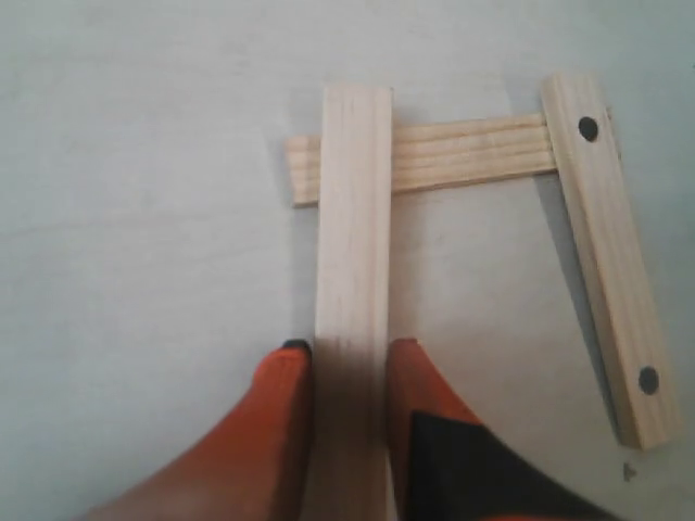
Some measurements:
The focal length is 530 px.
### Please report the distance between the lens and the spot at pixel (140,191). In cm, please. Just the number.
13.5

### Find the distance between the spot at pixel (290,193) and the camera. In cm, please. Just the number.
14.8

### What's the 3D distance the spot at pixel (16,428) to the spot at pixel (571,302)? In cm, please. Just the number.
15.0

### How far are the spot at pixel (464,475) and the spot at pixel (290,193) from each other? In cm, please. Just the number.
9.5

